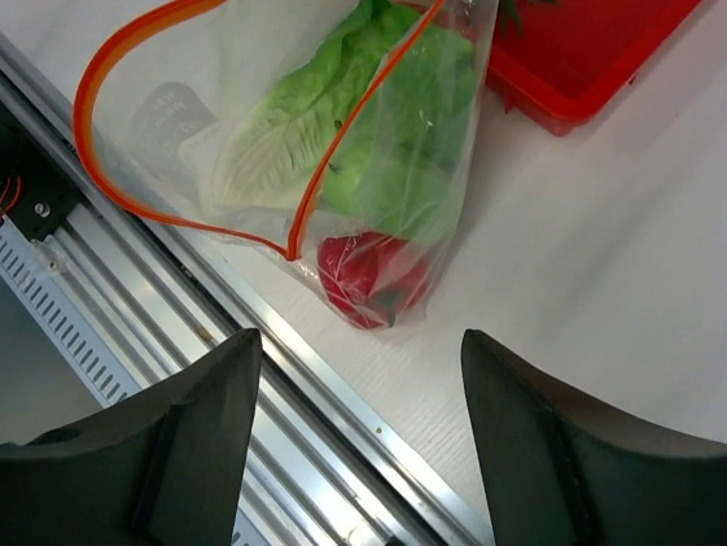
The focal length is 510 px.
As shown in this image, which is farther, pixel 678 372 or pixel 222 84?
pixel 222 84

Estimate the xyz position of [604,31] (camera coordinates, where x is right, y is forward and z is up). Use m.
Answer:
(0.173, 0.360, 0.173)

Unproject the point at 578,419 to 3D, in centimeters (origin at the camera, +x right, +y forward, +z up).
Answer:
(3.5, 8.1, -2.4)

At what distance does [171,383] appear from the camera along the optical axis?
0.10m

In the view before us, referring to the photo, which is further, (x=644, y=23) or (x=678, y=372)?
(x=644, y=23)

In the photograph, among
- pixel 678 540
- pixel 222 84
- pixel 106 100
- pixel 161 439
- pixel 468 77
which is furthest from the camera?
pixel 106 100

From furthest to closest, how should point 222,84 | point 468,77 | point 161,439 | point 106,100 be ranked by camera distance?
point 106,100 → point 222,84 → point 468,77 → point 161,439

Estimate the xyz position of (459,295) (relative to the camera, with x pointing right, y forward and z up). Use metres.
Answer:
(0.070, 0.372, -0.016)

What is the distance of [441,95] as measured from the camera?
0.26 m

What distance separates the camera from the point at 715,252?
33.0 cm

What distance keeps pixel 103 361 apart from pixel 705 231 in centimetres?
48.7

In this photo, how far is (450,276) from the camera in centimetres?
37.6

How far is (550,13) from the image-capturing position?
1.223 feet

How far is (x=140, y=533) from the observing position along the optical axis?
7.1 centimetres

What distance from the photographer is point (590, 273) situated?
350 mm

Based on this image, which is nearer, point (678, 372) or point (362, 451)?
point (678, 372)

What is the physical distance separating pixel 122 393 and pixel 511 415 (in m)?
0.42

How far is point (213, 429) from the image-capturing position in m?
0.10

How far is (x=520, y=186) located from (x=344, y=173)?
0.16 meters

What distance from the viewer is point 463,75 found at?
0.859ft

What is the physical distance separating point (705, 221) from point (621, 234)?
0.172 feet

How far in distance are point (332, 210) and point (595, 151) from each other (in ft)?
0.67

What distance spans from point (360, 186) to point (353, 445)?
21.0 cm
